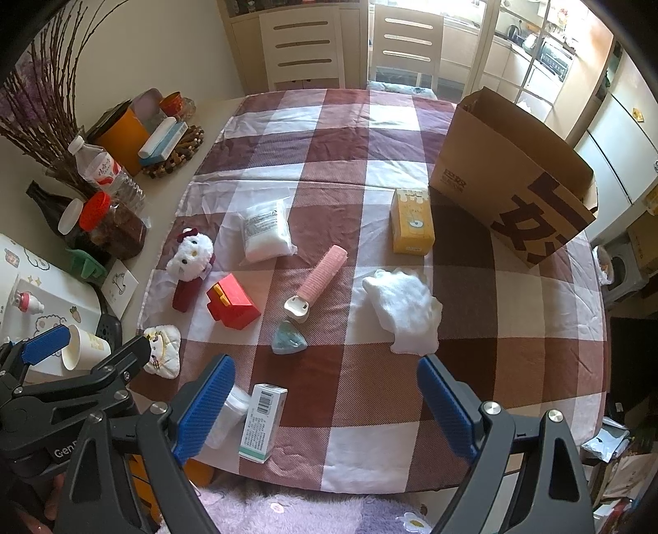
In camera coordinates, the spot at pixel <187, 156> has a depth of 43.9 cm.
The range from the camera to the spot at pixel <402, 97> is 47.7 cm.
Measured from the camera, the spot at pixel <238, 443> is 26.2 cm away.
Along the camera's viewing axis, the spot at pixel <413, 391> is 27.5 cm out.
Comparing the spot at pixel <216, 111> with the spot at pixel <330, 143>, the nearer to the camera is the spot at pixel <330, 143>.
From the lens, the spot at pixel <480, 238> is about 33.6 cm away.
